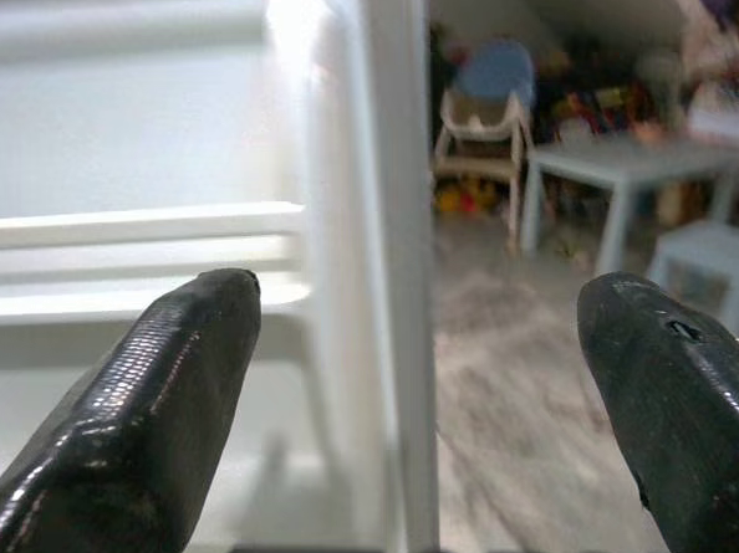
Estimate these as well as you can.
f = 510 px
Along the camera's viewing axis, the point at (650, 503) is 78 mm out.
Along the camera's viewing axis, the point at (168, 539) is 65 mm out.
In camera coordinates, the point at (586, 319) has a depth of 106 mm.
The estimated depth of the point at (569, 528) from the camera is 996 mm.
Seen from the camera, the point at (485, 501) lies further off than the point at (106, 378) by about 1004 mm.
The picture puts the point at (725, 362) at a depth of 66 mm.
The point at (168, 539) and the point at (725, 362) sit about 76 mm from each other.
